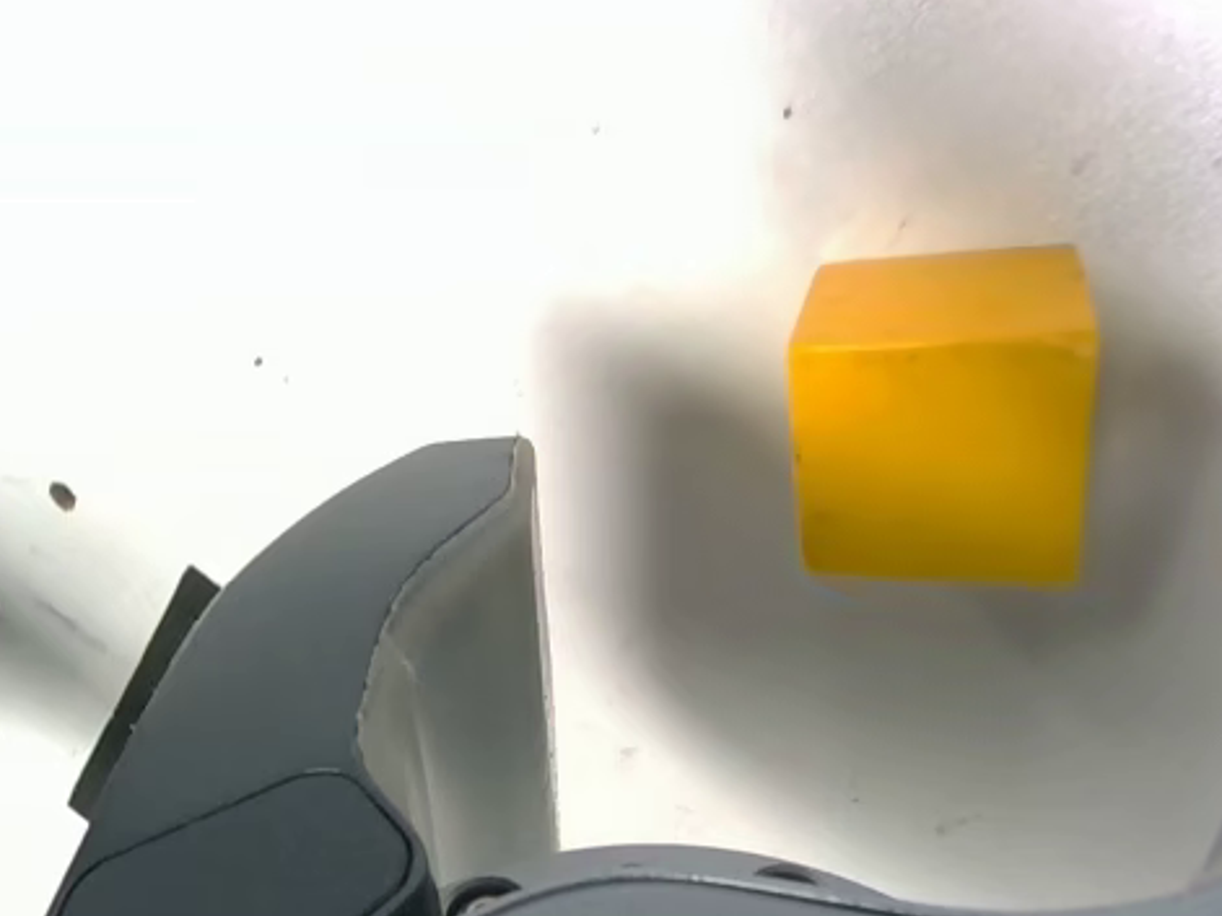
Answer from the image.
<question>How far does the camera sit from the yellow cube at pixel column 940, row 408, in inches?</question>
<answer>5.6</answer>
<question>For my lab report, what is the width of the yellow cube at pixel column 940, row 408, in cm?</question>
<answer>4.0</answer>
